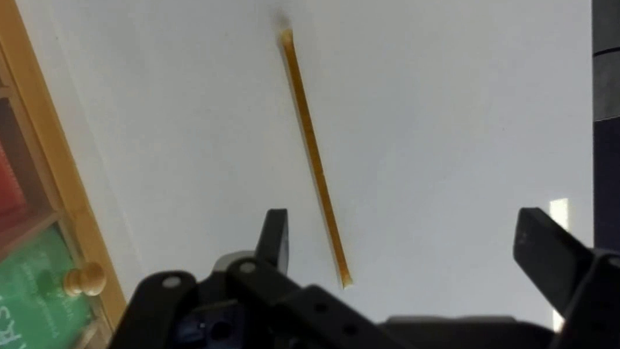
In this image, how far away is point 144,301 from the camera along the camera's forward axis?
102mm

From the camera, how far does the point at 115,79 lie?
245mm

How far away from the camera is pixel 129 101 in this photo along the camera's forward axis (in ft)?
0.814

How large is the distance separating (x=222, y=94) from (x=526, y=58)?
0.573 ft

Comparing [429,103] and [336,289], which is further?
[336,289]

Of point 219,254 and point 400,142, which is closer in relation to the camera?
point 400,142

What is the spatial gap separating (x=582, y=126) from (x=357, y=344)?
23.7cm

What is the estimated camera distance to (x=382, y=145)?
25.5 centimetres

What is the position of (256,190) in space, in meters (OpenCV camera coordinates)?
(-0.033, 0.010, 0.264)

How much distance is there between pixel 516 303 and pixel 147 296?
263mm

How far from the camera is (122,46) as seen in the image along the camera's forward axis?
239mm

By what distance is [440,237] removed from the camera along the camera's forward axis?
27.3cm

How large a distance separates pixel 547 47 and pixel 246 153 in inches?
7.22

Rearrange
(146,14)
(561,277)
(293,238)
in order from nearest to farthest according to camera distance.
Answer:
1. (561,277)
2. (146,14)
3. (293,238)

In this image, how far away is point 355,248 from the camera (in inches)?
10.84

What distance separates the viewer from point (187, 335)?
4.00 inches

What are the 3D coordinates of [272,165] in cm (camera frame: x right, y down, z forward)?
(-2.3, -0.5, 25.9)

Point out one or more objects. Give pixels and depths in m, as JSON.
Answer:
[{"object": "wooden coffee stirrer", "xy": [315, 157], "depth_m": 0.257}]
